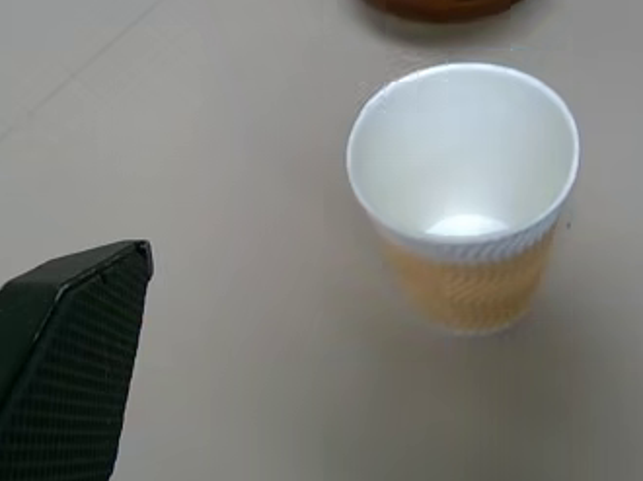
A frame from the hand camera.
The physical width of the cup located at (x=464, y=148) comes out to 7.1 cm.
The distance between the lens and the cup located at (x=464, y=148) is 28.5 cm.
